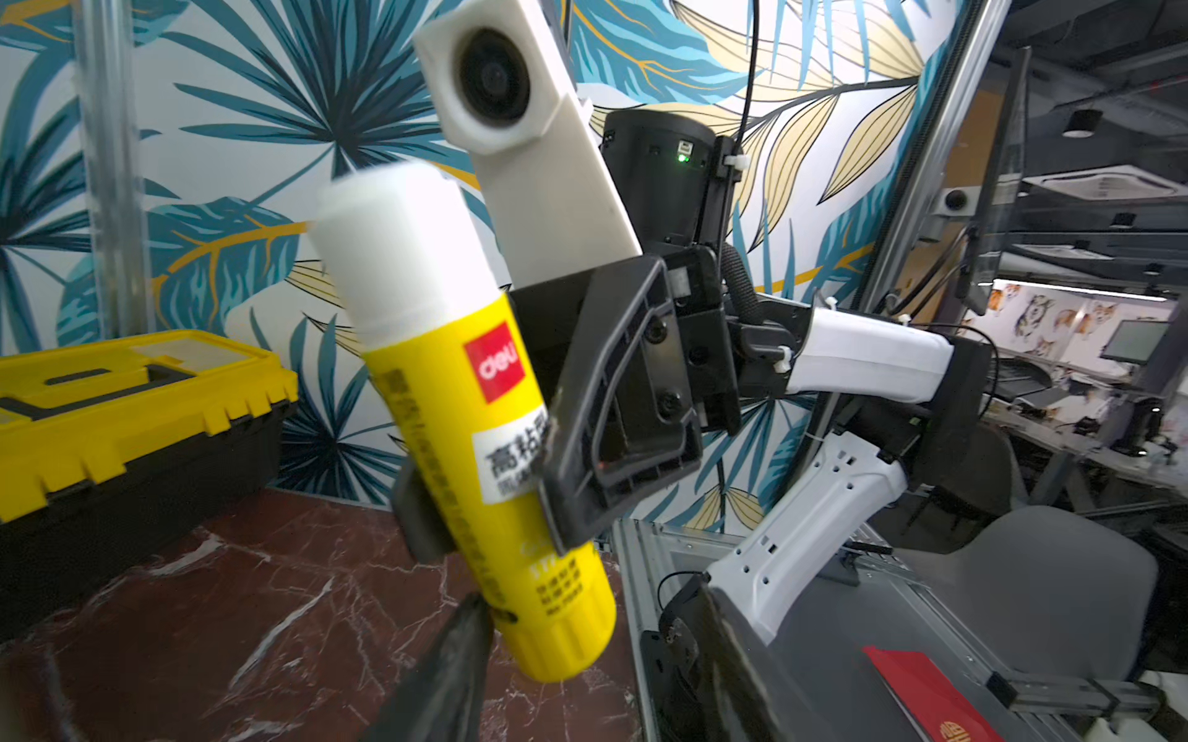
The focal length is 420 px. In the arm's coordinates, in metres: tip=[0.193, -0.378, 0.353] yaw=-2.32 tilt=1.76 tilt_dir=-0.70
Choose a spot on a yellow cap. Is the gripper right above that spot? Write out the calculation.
Yellow cap: pixel (559, 647)
Spot straight below the gripper: (592, 605)
Error right in the picture ≈ -0.008 m
Error up in the picture ≈ -0.015 m
Picture right, in the arm's axes = (cos(yaw), sin(yaw)) = (cos(-2.32), sin(-2.32)) = (-0.681, -0.732)
Picture up, in the arm's axes = (-sin(yaw), cos(yaw)) = (0.732, -0.681)
Move = error right * picture right + error up * picture up = -0.008 * (-0.681, -0.732) + (-0.015) * (0.732, -0.681) = (-0.006, 0.016) m
Goal = tip + move = (0.193, -0.378) + (-0.006, 0.016) = (0.187, -0.362) m
Distance to move = sqrt((-0.006)^2 + 0.016^2) = 0.017 m
Lined up (within 0.02 m)? 0.017 < 0.02, so yes
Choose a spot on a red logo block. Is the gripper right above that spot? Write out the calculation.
Red logo block: pixel (492, 351)
Spot straight below the gripper: (592, 605)
Error right in the picture ≈ -0.029 m
Error up in the picture ≈ -0.015 m, after correcting for the viewing angle (in raw pixels, the point is above the landing spot)
Picture right, in the arm's axes = (cos(yaw), sin(yaw)) = (cos(-2.32), sin(-2.32)) = (-0.681, -0.732)
Picture up, in the arm's axes = (-sin(yaw), cos(yaw)) = (0.732, -0.681)
Move = error right * picture right + error up * picture up = -0.029 * (-0.681, -0.732) + (-0.015) * (0.732, -0.681) = (0.009, 0.031) m
Goal = tip + move = (0.193, -0.378) + (0.009, 0.031) = (0.202, -0.347) m
Distance to move = sqrt(0.009^2 + 0.031^2) = 0.032 m
Lined up (within 0.02 m)? 0.032 >= 0.02, so no
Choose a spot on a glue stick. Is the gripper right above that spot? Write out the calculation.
Glue stick: pixel (393, 235)
Spot straight below the gripper: (592, 605)
Error right in the picture ≈ -0.043 m
Error up in the picture ≈ -0.018 m, after correcting for the viewing angle (in raw pixels, the point is above the landing spot)
Picture right, in the arm's axes = (cos(yaw), sin(yaw)) = (cos(-2.32), sin(-2.32)) = (-0.681, -0.732)
Picture up, in the arm's axes = (-sin(yaw), cos(yaw)) = (0.732, -0.681)
Move = error right * picture right + error up * picture up = -0.043 * (-0.681, -0.732) + (-0.018) * (0.732, -0.681) = (0.016, 0.044) m
Goal = tip + move = (0.193, -0.378) + (0.016, 0.044) = (0.209, -0.334) m
Distance to move = sqrt(0.016^2 + 0.044^2) = 0.047 m
Lined up (within 0.02 m)? 0.047 >= 0.02, so no
